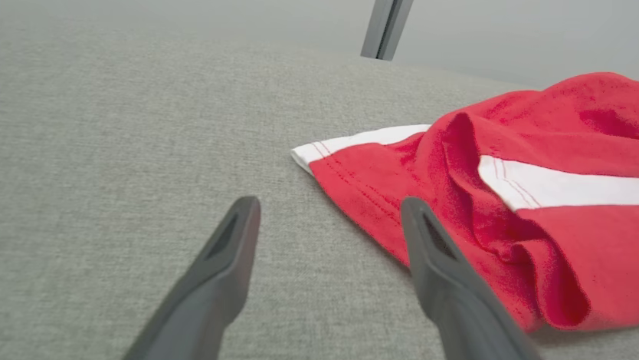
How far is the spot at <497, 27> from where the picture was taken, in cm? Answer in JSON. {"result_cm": 64.9}
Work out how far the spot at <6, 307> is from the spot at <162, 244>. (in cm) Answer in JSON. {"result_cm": 5.4}
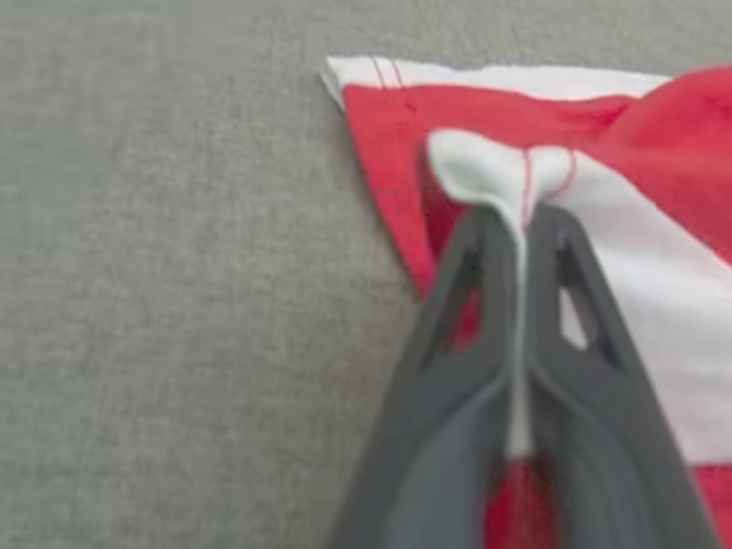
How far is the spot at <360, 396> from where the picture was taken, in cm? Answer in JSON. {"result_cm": 17.3}
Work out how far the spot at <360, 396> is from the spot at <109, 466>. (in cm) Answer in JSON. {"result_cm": 4.4}
